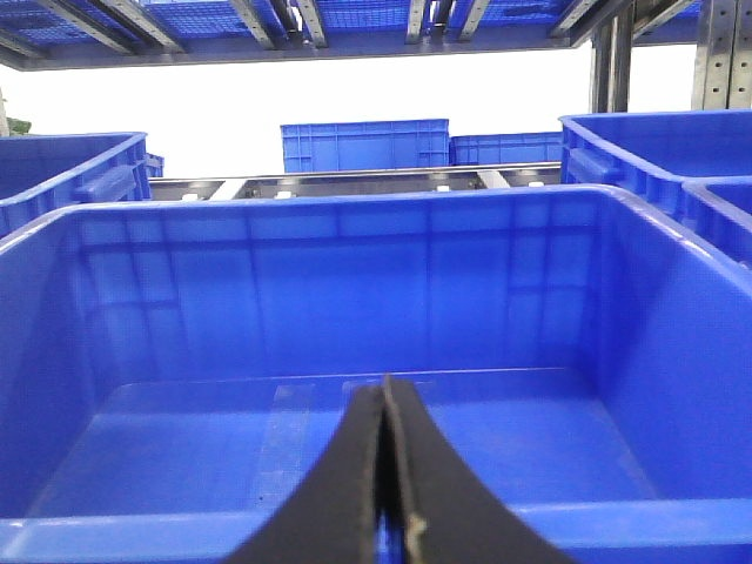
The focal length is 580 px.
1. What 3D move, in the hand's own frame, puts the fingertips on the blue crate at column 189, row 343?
15.9 cm left / 15.9 cm down / 33.5 cm forward
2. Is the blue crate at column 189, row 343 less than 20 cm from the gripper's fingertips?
no
